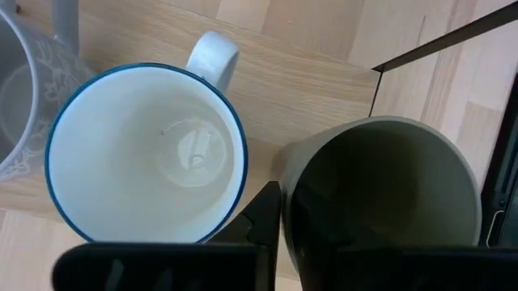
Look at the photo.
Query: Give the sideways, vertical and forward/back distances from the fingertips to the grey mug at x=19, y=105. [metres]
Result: 0.199 metres left, then 0.018 metres up, then 0.104 metres forward
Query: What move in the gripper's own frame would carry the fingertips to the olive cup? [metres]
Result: 0.059 metres right, then 0.022 metres down, then 0.037 metres forward
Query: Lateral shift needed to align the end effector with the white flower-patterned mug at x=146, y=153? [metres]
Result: 0.087 metres left
